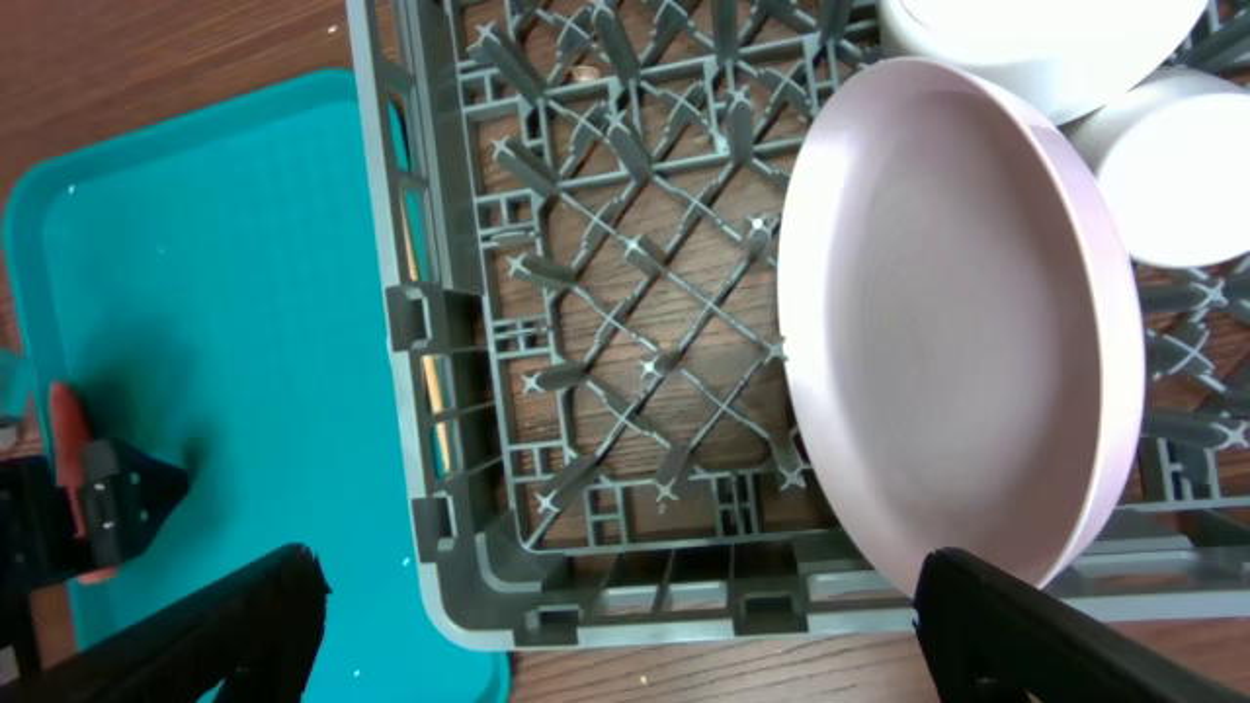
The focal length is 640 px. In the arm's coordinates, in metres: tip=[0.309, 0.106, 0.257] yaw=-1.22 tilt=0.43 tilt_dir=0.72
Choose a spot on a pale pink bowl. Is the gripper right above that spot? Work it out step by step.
Pale pink bowl: pixel (961, 313)
Where the gripper would land: (700, 400)
Gap right in the image ≈ 0.094 m
Gap up in the image ≈ 0.044 m
Image right, in the arm's axes = (cos(yaw), sin(yaw)) = (cos(-1.22), sin(-1.22)) = (0.344, -0.939)
Image up, in the arm's axes = (-sin(yaw), cos(yaw)) = (0.939, 0.344)
Move = gap right * image right + gap up * image up = 0.094 * (0.344, -0.939) + 0.044 * (0.939, 0.344) = (0.074, -0.073) m
Goal = tip + move = (0.309, 0.106) + (0.074, -0.073) = (0.383, 0.033) m
Distance to move = sqrt(0.074^2 + (-0.073)^2) = 0.104 m
Lined up (within 0.02 m)? 0.104 >= 0.02, so no
